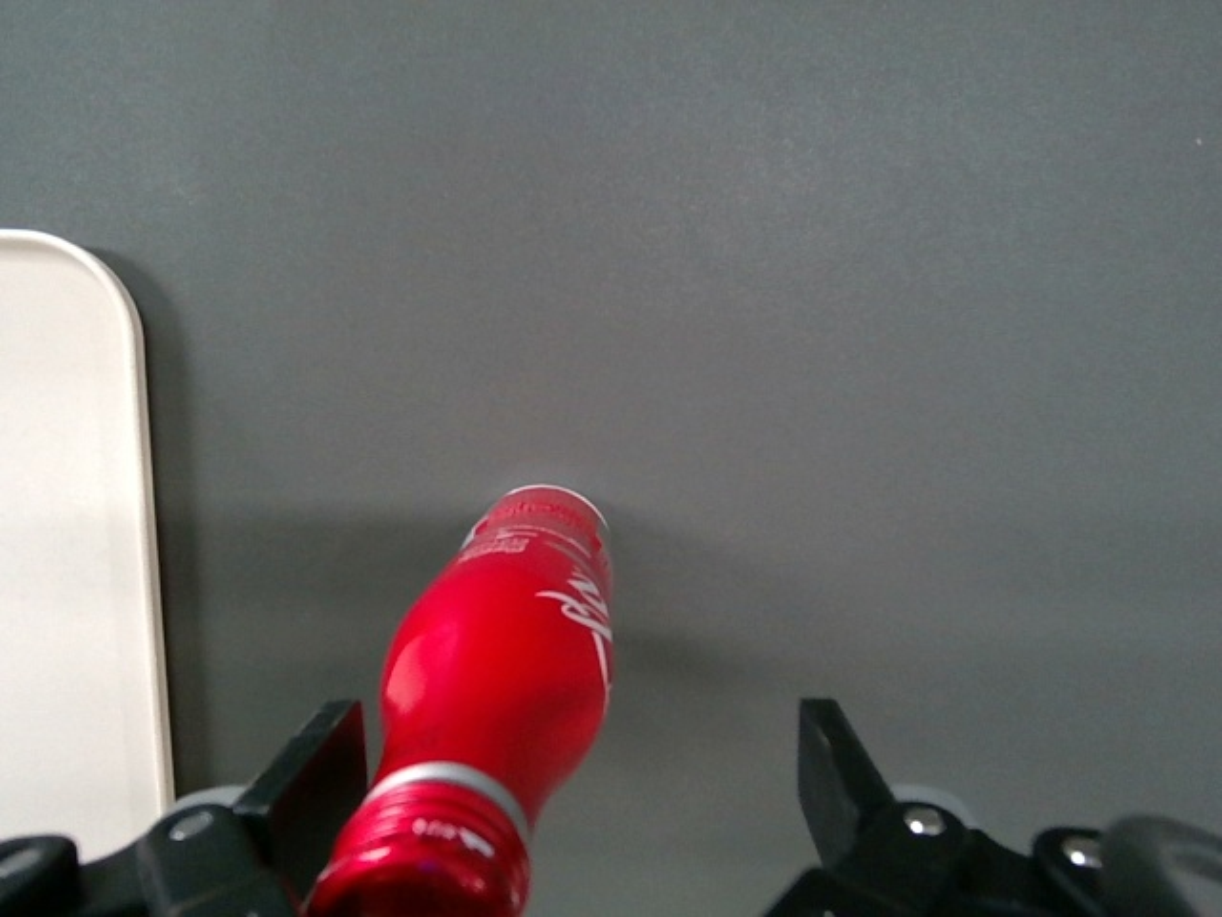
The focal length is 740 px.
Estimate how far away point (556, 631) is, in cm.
14.5
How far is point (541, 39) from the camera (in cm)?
24.8
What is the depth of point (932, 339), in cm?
26.6
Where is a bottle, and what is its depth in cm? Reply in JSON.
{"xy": [499, 663], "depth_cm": 13.4}
